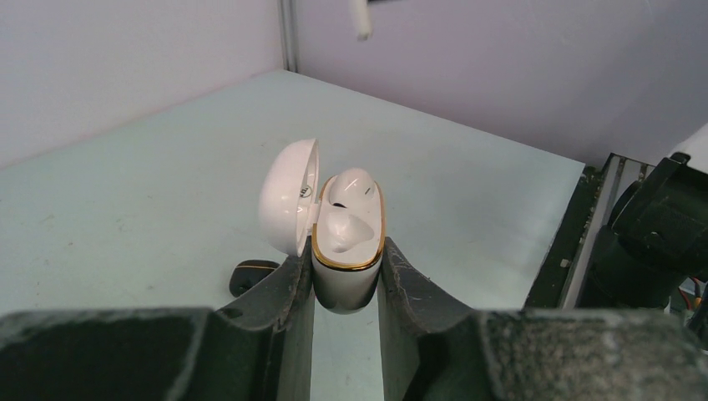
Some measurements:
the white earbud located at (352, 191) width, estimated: 16 mm
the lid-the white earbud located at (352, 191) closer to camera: The lid
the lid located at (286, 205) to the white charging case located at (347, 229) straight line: 22 mm
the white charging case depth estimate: 112 mm
